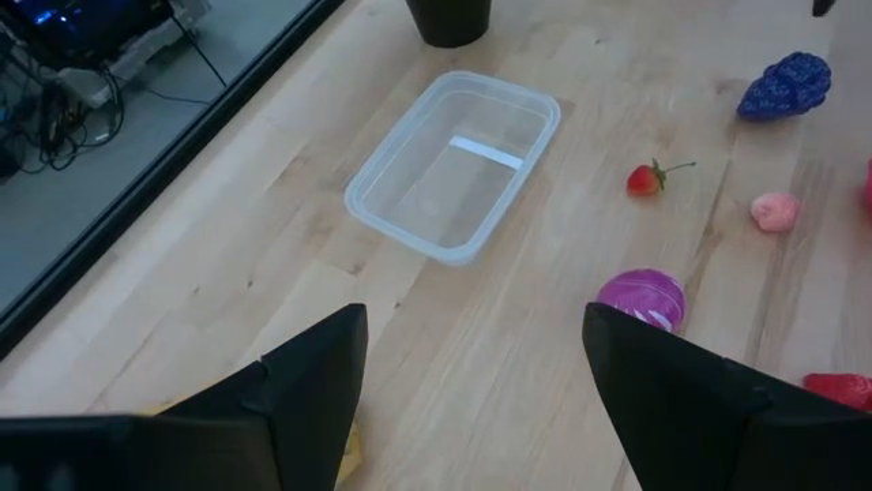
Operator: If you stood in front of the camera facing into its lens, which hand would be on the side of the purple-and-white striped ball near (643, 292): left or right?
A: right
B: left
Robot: B: left
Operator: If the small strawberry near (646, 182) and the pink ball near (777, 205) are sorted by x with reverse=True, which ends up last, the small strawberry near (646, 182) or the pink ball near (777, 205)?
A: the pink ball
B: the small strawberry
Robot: B: the small strawberry
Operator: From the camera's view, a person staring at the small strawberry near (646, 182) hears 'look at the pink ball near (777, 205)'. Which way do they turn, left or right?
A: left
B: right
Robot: B: right
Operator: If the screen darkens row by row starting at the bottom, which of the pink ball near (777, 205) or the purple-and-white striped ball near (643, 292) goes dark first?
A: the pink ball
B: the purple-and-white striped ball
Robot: B: the purple-and-white striped ball
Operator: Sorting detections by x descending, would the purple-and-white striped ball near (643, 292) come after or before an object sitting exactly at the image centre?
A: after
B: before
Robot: B: before
